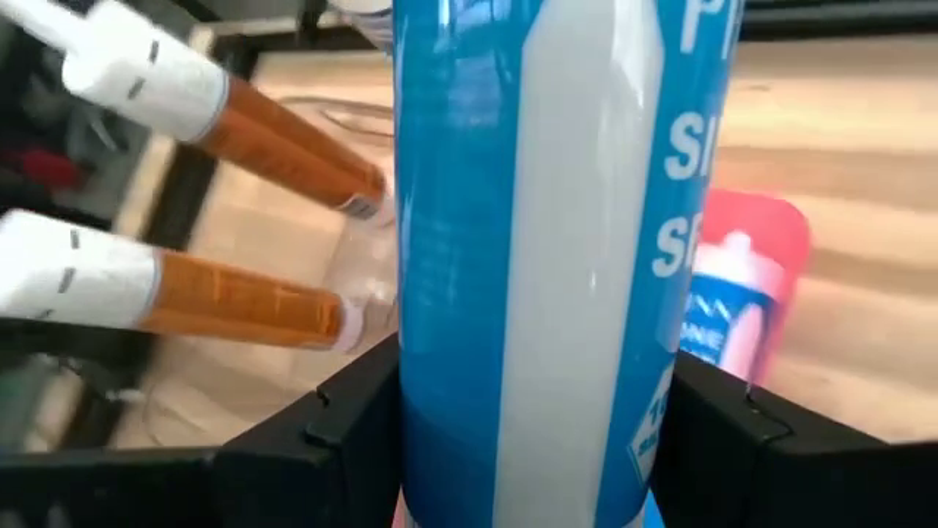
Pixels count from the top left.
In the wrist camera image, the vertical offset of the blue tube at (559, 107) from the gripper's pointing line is 5.4 cm up.
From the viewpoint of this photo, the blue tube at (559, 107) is 5.7 cm away.
